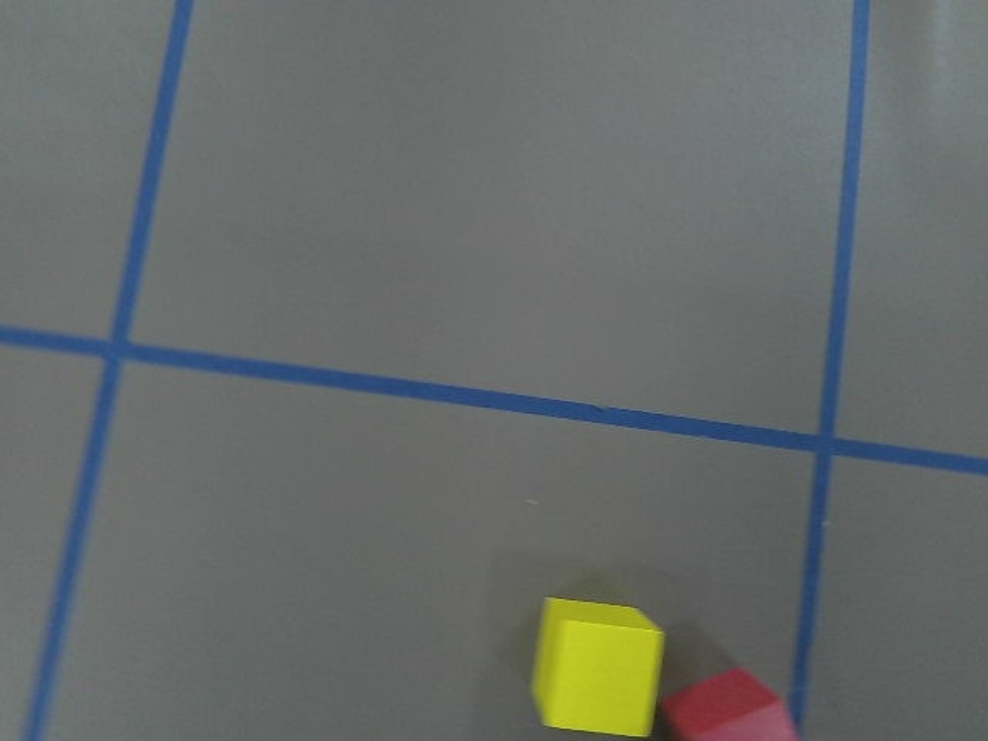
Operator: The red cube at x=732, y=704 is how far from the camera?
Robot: 14 in, roughly.
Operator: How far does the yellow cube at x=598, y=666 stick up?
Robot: I'd say 2 in.
